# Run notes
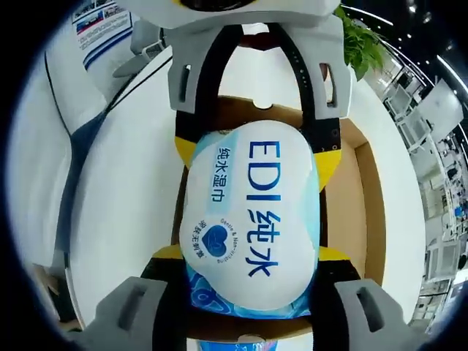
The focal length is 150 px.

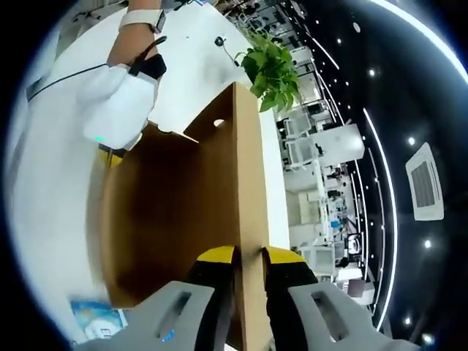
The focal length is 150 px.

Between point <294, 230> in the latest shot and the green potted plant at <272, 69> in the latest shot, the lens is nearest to the green potted plant at <272, 69> in the latest shot.
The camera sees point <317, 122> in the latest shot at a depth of 495.8 centimeters.
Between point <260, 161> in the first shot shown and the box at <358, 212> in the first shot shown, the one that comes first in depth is point <260, 161> in the first shot shown.
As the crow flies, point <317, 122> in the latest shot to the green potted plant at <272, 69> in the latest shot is 542.1 centimeters.
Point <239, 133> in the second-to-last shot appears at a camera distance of 9.2 centimeters.
